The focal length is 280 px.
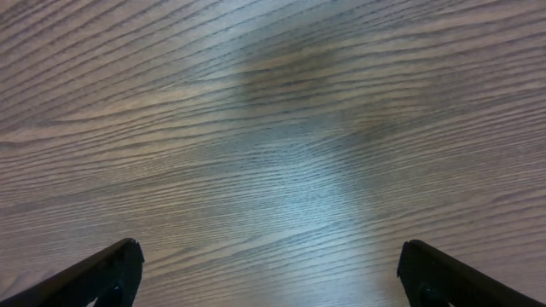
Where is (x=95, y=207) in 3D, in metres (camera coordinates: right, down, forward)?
(-0.179, 0.057, 0.281)

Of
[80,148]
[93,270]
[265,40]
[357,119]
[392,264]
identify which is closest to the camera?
[93,270]

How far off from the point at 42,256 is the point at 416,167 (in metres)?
0.411

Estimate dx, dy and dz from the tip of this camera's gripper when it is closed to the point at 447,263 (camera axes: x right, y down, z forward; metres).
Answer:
(0.047, -0.005, -0.022)

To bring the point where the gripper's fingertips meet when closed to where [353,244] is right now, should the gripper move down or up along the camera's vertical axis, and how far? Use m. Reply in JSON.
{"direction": "down", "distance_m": 0.058}

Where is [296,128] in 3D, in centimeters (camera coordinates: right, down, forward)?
(2.2, -2.0, 23.2)

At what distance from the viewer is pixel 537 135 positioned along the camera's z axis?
0.221m

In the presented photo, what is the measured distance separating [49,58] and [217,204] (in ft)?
0.609

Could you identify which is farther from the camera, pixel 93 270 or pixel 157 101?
pixel 157 101

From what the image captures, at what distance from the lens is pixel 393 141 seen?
231mm

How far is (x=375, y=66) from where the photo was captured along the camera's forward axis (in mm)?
207

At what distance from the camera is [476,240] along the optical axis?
0.268 meters

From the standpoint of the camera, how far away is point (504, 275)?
11.20 inches

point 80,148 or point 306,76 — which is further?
point 80,148

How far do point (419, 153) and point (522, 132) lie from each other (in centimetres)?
7.9

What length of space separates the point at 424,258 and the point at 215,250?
0.817 ft

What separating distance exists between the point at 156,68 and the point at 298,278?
25.4 cm

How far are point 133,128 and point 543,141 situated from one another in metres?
0.341

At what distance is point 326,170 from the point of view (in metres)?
0.246

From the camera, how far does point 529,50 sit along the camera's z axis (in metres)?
0.196

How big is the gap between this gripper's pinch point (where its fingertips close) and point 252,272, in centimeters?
23.3

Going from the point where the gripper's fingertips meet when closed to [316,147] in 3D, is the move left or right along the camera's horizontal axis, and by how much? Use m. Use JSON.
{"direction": "right", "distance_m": 0.040}

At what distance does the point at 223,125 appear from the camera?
235 mm

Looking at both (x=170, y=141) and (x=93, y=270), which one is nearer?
(x=93, y=270)

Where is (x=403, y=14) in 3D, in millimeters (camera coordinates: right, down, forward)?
(93, -96, 192)

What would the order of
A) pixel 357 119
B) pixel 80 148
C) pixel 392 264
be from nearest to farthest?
pixel 357 119 → pixel 80 148 → pixel 392 264

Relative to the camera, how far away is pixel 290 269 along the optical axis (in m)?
0.300
